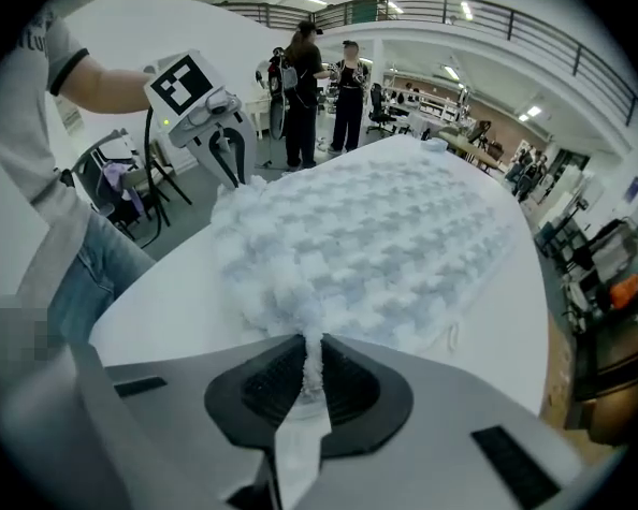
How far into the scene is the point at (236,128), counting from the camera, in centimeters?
17.4 cm

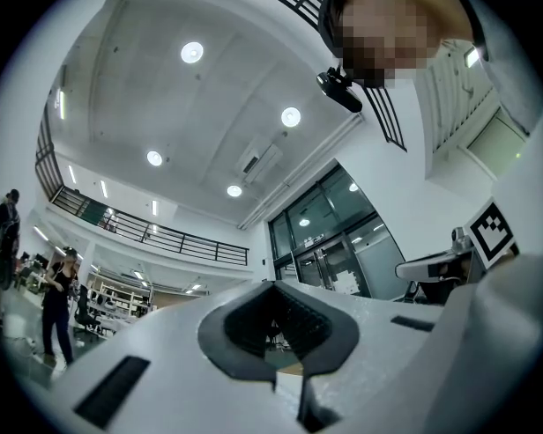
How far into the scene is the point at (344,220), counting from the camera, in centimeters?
315.5 cm

